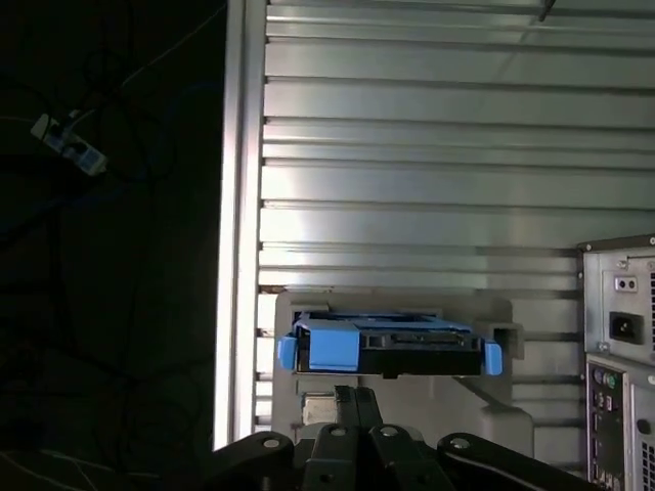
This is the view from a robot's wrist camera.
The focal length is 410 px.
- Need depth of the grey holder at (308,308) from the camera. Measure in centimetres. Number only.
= 33.5
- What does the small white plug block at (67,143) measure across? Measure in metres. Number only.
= 0.072
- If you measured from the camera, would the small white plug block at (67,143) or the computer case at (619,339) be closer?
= computer case
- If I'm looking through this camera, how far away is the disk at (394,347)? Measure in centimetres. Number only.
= 21.8
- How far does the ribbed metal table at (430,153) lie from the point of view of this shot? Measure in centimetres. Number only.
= 38.4
